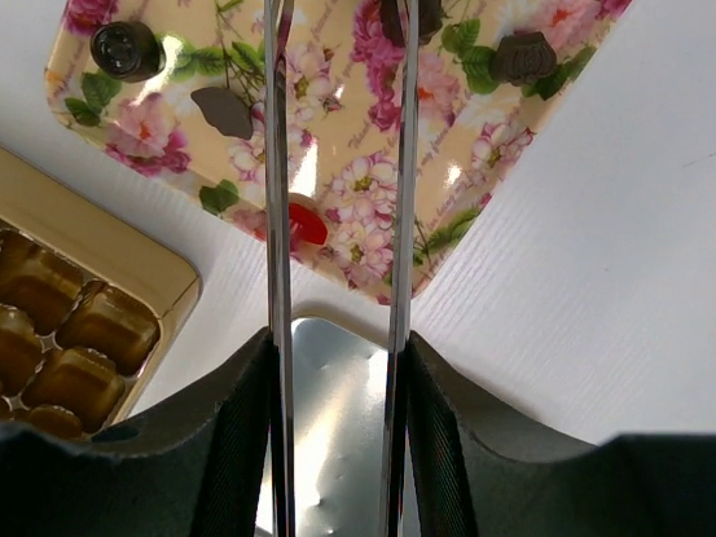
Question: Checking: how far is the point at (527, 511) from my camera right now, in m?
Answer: 0.050 m.

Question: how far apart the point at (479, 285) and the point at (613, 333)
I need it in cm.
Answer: 8.5 cm.

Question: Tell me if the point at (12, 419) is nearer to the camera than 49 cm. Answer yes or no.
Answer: Yes.

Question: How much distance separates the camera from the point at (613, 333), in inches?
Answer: 11.5 in.

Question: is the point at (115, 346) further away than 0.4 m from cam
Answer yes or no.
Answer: No.

